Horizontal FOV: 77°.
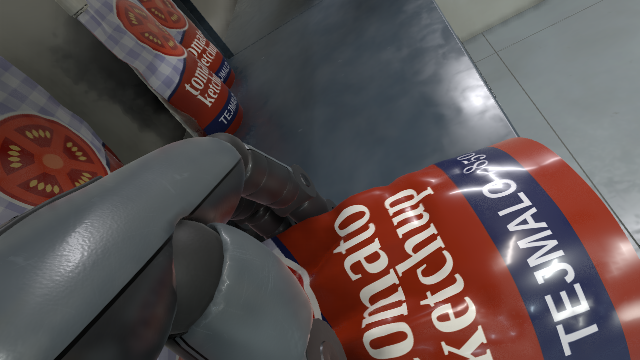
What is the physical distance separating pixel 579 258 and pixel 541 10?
2243 millimetres

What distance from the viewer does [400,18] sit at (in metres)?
0.470

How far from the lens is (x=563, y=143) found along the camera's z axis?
1.422m

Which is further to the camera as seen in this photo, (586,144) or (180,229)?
(586,144)

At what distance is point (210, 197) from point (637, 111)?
5.494ft

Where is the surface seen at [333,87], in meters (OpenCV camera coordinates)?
(0.015, -0.104, 0.451)

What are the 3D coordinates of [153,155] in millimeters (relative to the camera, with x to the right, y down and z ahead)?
(-43, -6, 104)

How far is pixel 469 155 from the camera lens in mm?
160

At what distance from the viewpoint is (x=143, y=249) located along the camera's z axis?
0.072 metres

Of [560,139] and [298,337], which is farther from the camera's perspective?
[560,139]

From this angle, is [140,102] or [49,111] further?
[140,102]

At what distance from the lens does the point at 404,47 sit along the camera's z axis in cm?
42.5

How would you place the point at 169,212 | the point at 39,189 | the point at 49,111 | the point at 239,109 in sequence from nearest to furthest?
1. the point at 169,212
2. the point at 39,189
3. the point at 49,111
4. the point at 239,109

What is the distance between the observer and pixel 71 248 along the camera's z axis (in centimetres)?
6.4

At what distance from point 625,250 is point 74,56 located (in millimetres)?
564

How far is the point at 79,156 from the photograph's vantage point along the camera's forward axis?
32.8cm

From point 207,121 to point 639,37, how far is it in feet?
5.843

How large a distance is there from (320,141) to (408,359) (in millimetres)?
290

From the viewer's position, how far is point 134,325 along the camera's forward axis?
0.211 feet

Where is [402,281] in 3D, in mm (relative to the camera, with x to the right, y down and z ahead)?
(28, 35, 138)

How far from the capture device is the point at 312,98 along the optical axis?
1.512 feet

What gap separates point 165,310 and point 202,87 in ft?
1.433

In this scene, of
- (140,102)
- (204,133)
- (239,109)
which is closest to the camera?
(204,133)
